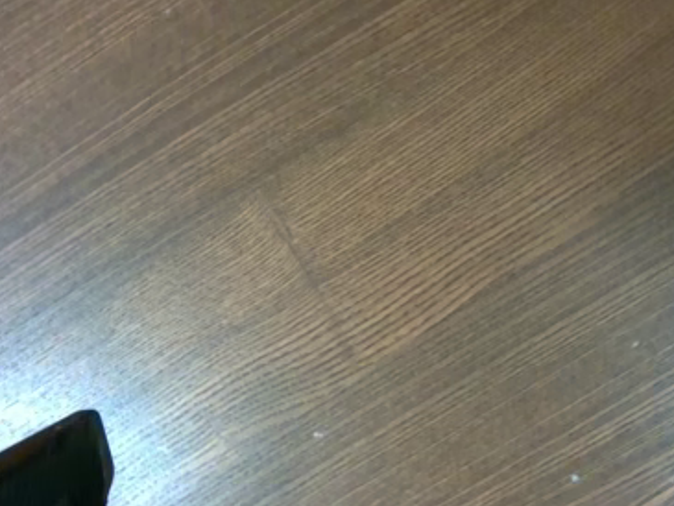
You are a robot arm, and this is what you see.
Question: depth from camera for the point at (x=420, y=187)
Give it in centimeters.
Answer: about 28.5 cm

Question: Give me the depth of the point at (x=287, y=351). Give it in centimeters.
Answer: about 29.4 cm

Question: Distance between the point at (x=287, y=351) and the point at (x=47, y=364) please
Give it in centimeters.
Answer: about 12.0 cm

Question: how far away is the point at (x=143, y=451) from the camera in this shot
Give it in centimeters.
Answer: about 30.5 cm

Question: Find the distance between the point at (x=143, y=451) and the point at (x=449, y=124). Give it in centimeters.
Answer: about 21.5 cm

Question: camera to the point at (x=449, y=124) distance pls
Give it in centimeters.
Answer: about 28.4 cm

